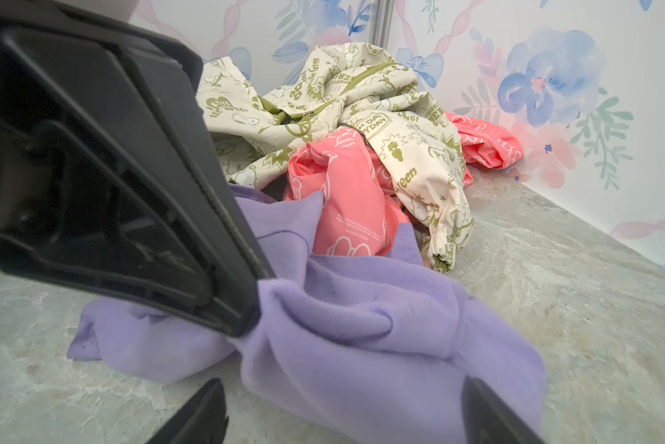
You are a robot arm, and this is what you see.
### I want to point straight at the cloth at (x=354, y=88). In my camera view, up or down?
up

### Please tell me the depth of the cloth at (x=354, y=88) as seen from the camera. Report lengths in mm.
423

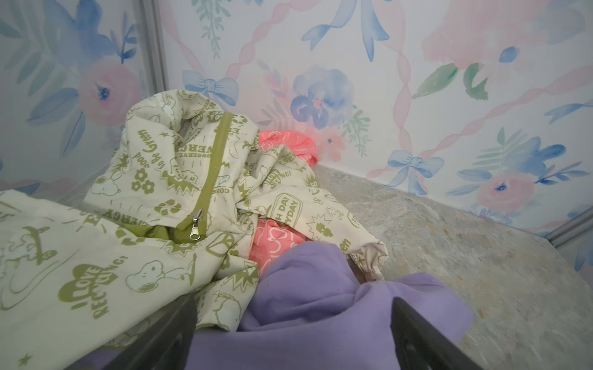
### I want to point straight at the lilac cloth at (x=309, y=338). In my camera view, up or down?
down

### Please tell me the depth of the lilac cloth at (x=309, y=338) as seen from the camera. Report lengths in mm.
154

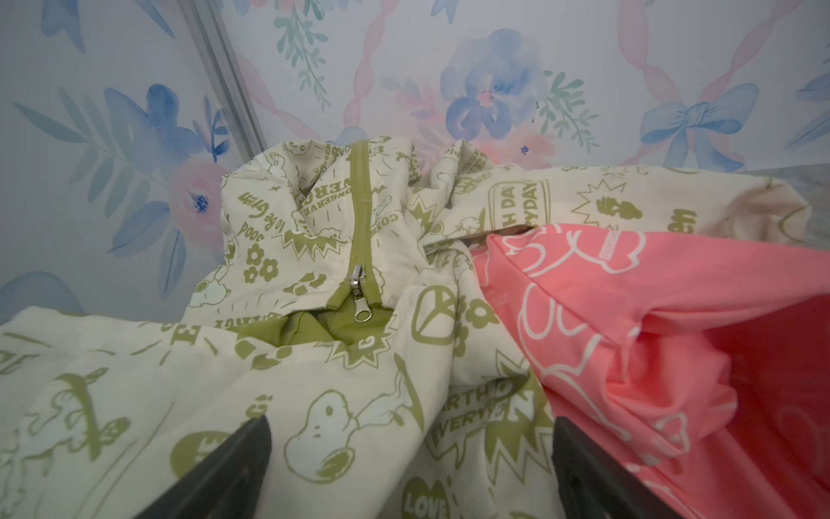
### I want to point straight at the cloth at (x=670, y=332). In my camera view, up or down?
up

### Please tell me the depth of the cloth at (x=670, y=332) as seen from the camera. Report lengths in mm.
102

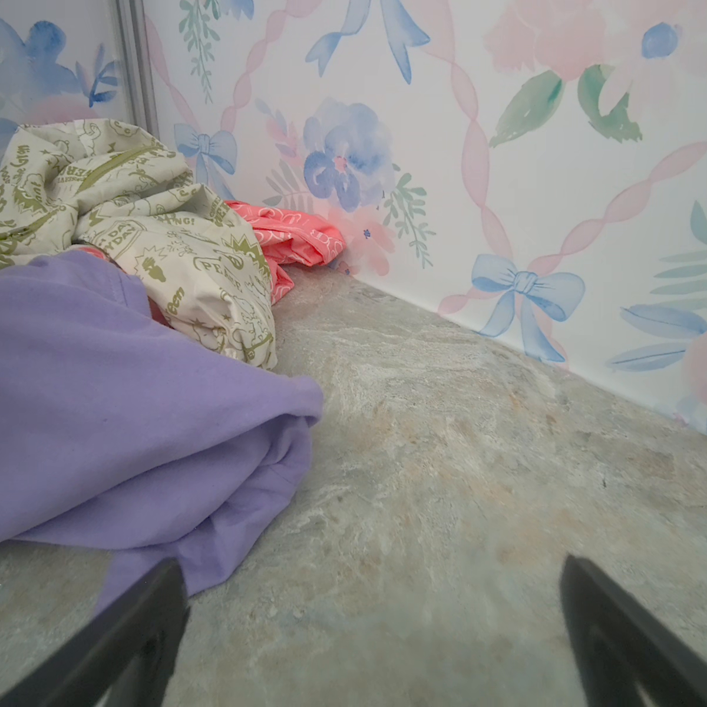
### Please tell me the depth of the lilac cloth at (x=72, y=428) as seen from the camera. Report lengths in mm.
219

